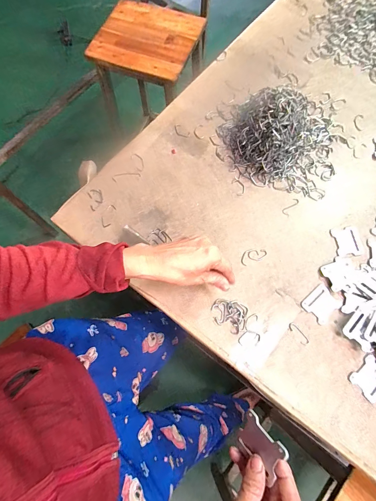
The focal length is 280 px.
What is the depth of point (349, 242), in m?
0.462
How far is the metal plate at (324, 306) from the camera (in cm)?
42.9
